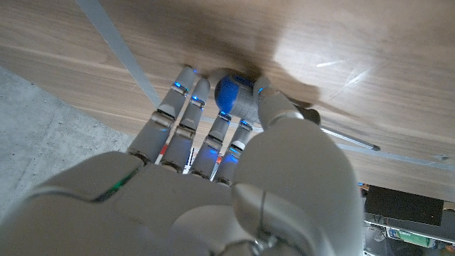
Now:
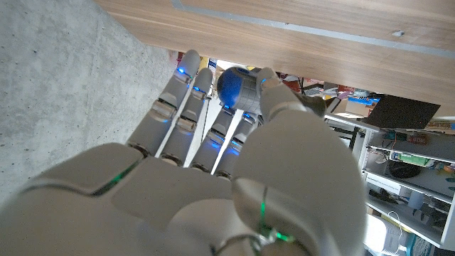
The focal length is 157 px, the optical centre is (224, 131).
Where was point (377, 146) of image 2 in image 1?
[370, 221]
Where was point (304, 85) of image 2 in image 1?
hidden
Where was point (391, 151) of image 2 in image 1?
[387, 228]
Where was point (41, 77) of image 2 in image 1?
out of view
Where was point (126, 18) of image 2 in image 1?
[97, 112]
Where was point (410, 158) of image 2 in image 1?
[410, 237]
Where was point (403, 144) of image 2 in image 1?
[394, 217]
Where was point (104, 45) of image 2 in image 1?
[56, 143]
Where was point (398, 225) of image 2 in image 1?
out of view
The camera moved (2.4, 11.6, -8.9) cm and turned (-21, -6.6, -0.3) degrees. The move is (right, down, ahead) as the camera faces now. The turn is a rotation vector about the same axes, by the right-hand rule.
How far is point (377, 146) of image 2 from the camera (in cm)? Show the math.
Match in image 1: (370, 221)
Lens distortion: small, but non-square pixels can throw off triangulation
Depth: about 194.0 cm
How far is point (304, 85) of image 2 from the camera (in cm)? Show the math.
Match in image 1: hidden, so can't triangulate
Depth: about 108.2 cm
